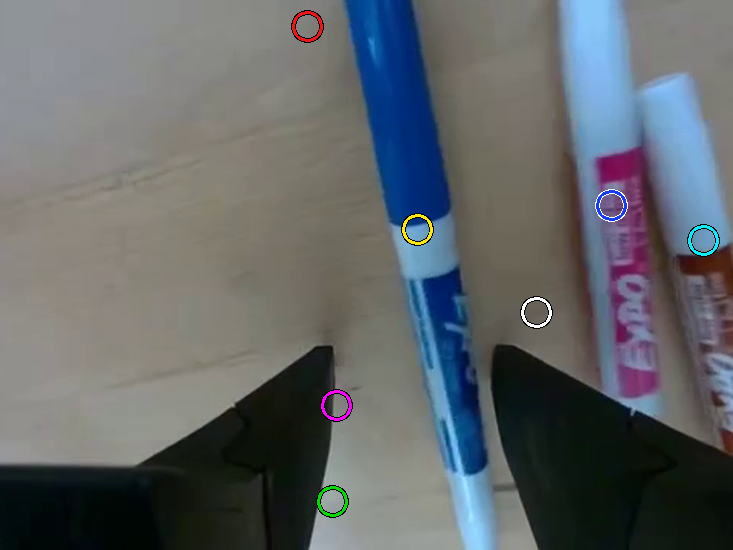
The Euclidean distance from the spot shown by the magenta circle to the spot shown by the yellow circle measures 46 mm.
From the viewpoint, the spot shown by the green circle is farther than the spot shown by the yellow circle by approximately 35 mm.
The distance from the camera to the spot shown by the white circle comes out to 100 mm.
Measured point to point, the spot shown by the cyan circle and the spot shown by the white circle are 31 mm apart.
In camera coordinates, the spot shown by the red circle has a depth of 81 mm.
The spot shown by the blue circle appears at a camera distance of 84 mm.
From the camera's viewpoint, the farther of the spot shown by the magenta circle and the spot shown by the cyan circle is the spot shown by the magenta circle.
